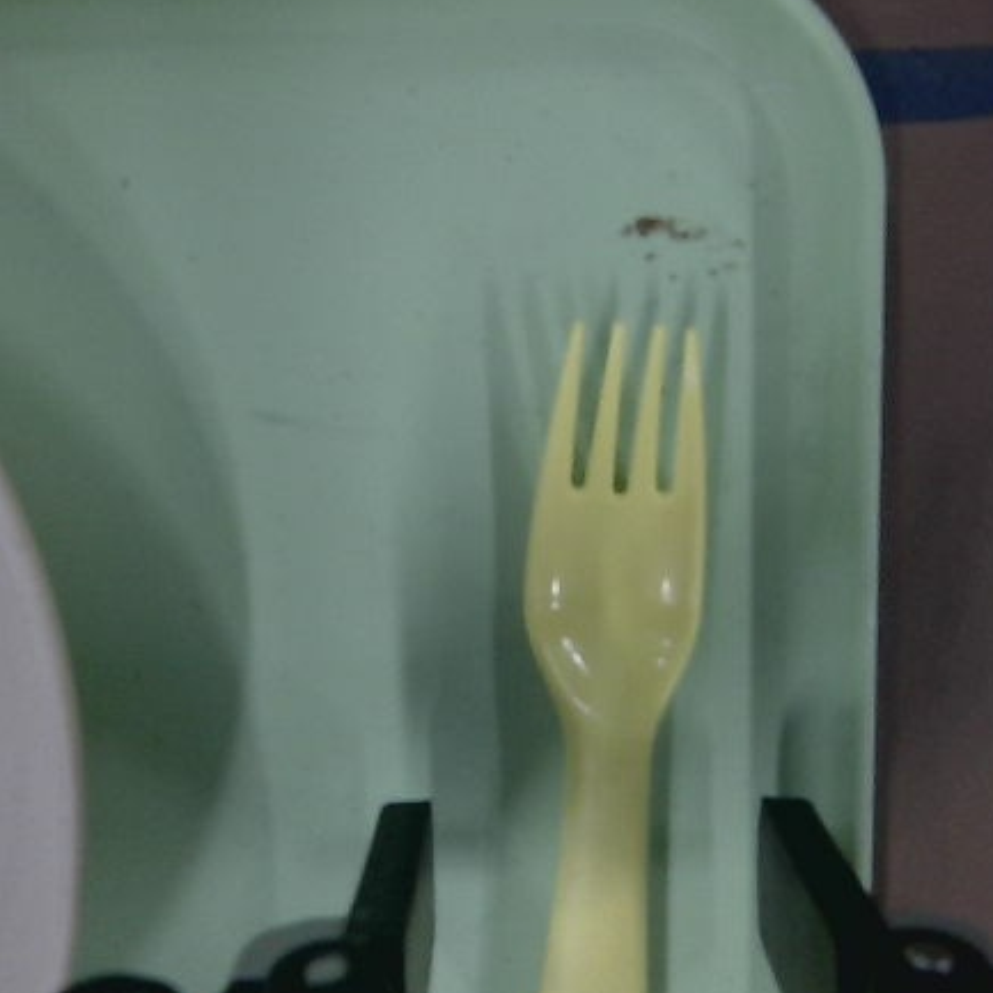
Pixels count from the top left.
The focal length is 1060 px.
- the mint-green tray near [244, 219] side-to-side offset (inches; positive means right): -2.0
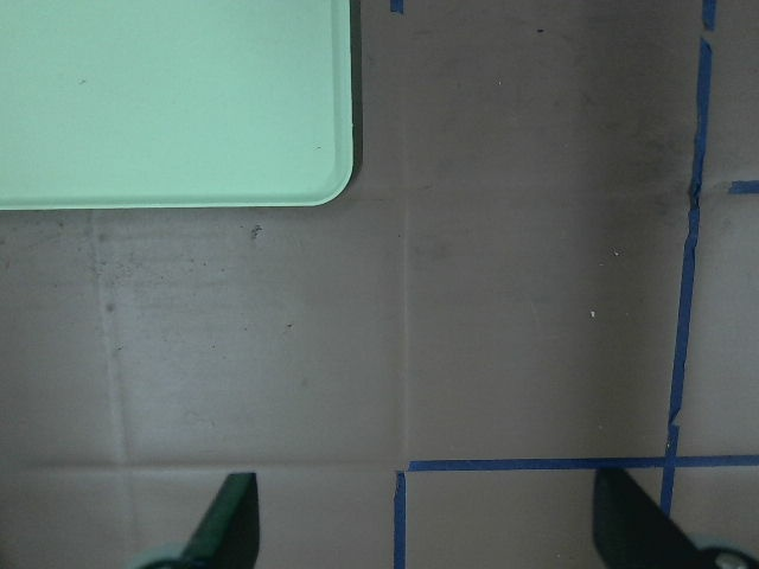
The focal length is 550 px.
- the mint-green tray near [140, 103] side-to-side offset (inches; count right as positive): -7.9
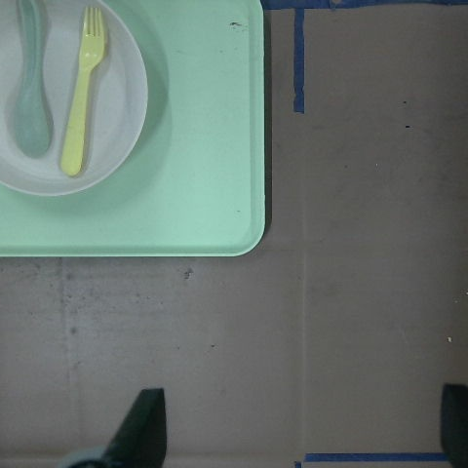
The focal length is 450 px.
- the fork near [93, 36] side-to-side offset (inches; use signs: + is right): -7.1
